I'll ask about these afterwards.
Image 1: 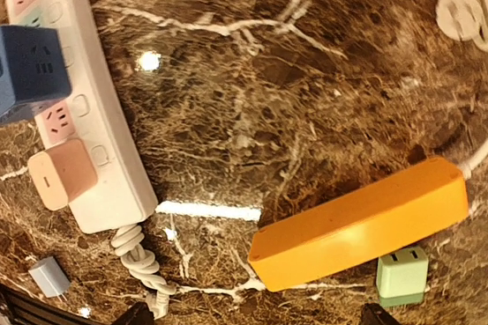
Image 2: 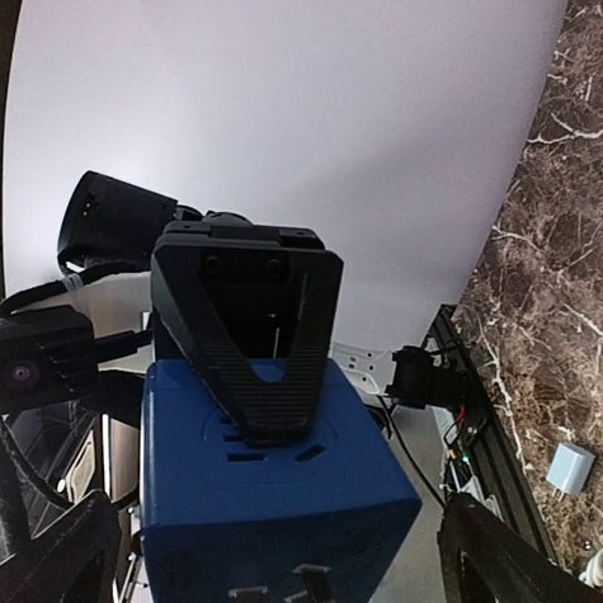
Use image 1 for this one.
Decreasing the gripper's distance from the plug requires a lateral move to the left.
